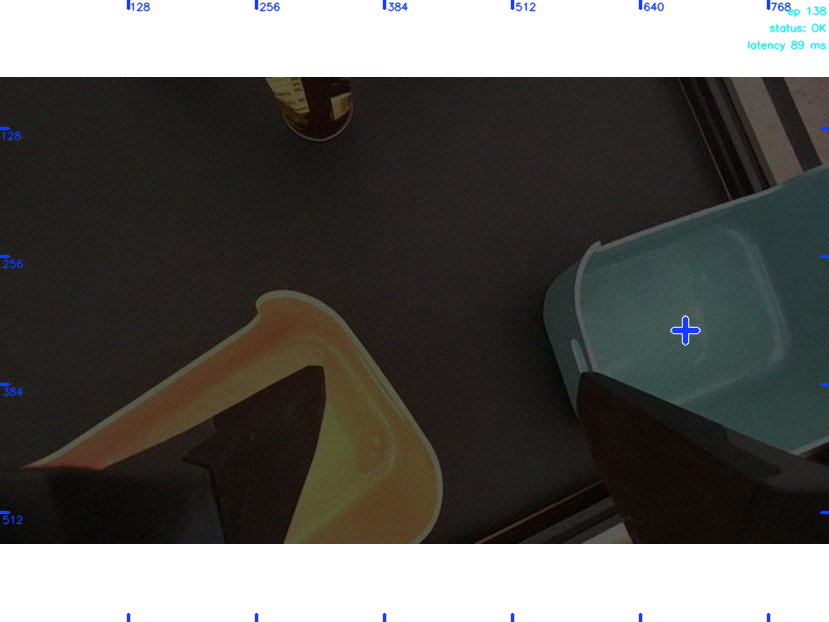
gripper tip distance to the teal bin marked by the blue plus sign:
27.7 cm.
